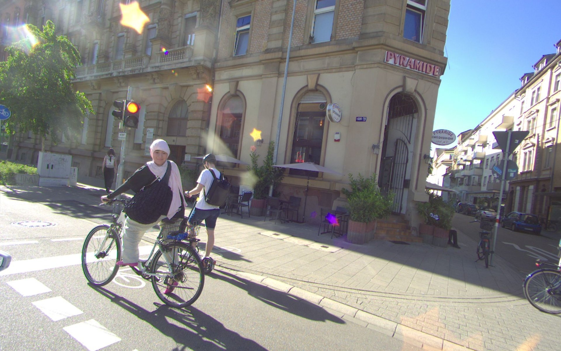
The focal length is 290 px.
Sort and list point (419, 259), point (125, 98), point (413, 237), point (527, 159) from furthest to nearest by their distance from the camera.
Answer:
point (527, 159) > point (125, 98) > point (413, 237) > point (419, 259)

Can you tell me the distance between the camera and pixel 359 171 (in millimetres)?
9862

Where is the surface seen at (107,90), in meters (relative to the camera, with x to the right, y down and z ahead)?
(-11.35, -5.81, 18.76)

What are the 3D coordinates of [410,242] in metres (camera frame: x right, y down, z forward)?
(4.37, 1.92, 9.77)

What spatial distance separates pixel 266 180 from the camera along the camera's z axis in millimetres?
11397

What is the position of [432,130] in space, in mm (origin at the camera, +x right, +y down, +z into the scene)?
(5478, -1835, 10490)

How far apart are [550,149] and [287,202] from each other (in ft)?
96.9

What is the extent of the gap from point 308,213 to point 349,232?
5.96ft

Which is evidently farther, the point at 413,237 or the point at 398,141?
the point at 398,141

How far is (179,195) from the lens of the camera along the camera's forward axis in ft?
11.0

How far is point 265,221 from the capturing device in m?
9.99

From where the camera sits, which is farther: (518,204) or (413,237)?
(518,204)

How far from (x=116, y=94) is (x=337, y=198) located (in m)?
16.2

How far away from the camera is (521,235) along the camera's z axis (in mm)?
19383

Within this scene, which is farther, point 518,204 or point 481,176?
point 481,176

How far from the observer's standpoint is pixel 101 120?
19.3m

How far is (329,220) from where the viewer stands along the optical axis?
10.4 meters

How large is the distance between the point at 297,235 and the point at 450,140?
755 cm

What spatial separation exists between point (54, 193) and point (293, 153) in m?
9.17

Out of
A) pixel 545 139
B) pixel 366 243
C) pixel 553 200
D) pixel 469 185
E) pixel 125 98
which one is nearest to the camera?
pixel 366 243

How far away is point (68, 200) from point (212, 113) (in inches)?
270

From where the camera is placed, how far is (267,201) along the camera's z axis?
37.3 ft

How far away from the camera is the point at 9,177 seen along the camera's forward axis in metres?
12.0
